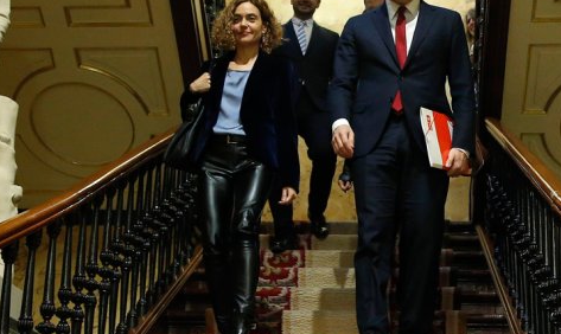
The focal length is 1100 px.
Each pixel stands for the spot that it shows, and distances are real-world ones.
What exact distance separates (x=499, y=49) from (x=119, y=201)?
7.91ft

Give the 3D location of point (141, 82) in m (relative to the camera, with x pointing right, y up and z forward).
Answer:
(-0.79, 0.48, 6.37)

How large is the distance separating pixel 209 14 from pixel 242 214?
256 cm

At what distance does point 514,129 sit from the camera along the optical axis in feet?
20.4

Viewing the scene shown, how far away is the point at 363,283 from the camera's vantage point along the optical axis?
3.80m

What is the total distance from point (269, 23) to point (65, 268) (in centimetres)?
120

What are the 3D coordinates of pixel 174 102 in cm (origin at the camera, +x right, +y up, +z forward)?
(-61, 37, 642)

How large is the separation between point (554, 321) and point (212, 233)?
1.22 meters

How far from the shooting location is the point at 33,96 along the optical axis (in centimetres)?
642

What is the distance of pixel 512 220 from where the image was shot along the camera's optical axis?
4.58 m

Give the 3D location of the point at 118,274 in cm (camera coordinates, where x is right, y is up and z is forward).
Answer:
(-62, -41, 427)

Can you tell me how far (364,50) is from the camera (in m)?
4.06

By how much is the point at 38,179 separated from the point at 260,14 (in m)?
2.88

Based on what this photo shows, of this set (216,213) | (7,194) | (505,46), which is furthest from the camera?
(505,46)

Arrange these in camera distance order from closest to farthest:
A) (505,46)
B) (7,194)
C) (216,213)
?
1. (216,213)
2. (7,194)
3. (505,46)

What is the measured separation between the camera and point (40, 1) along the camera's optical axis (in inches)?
239

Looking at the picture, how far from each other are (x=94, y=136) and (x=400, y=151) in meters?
3.10

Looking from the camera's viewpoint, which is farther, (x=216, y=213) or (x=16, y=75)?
(x=16, y=75)

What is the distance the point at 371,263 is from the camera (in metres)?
3.80

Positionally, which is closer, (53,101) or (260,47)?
(260,47)

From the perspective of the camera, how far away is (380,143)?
3.89 meters

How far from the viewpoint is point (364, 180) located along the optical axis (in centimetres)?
385

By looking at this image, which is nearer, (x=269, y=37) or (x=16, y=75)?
(x=269, y=37)
